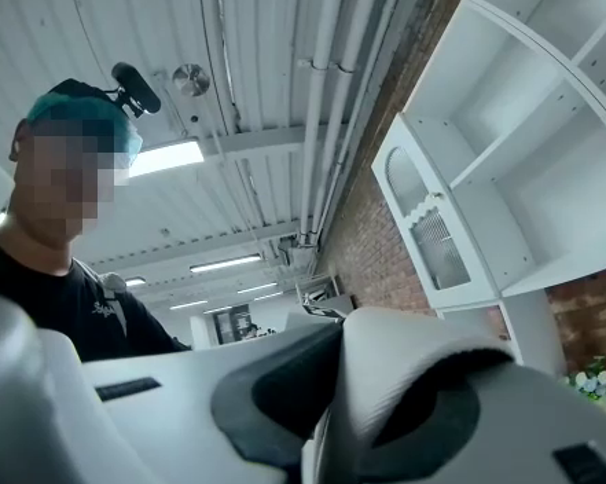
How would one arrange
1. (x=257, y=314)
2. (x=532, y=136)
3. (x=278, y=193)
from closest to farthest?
1. (x=532, y=136)
2. (x=278, y=193)
3. (x=257, y=314)

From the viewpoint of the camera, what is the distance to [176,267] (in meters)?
3.720

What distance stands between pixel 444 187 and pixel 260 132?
64.87 inches

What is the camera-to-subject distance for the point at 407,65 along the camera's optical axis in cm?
78.9

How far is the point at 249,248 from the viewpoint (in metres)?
3.727

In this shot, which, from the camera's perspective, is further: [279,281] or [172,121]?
[279,281]

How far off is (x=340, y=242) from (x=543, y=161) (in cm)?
250.0

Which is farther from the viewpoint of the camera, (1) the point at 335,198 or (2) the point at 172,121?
(1) the point at 335,198

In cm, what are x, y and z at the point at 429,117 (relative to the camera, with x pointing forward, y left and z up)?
(57.4, -43.3, 44.9)

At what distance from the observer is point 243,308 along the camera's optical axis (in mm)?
4326

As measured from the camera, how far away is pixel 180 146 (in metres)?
1.255

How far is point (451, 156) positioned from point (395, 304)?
1369mm

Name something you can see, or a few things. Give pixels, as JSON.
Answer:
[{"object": "white padded shoulder strap", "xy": [392, 406]}]

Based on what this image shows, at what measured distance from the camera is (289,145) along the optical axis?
5.568 feet

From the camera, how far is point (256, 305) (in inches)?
163.72

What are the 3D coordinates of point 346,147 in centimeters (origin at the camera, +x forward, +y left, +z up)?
(157.0, -33.6, 77.0)

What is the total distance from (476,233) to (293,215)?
3065 millimetres

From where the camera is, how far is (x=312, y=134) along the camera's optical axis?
1.376 m
